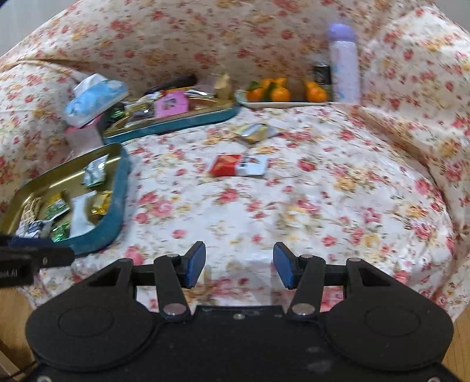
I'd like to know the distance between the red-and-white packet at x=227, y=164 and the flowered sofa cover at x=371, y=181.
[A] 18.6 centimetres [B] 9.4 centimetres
[A] 18.6 centimetres
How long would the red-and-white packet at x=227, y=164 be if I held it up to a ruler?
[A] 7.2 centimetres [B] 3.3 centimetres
[A] 7.2 centimetres
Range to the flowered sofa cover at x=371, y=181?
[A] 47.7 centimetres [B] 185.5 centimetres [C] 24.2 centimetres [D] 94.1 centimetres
[C] 24.2 centimetres
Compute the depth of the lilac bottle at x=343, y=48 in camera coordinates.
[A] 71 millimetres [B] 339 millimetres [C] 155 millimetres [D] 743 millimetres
[B] 339 millimetres
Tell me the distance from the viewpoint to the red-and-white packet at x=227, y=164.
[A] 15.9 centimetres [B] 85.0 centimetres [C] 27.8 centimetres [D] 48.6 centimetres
[C] 27.8 centimetres
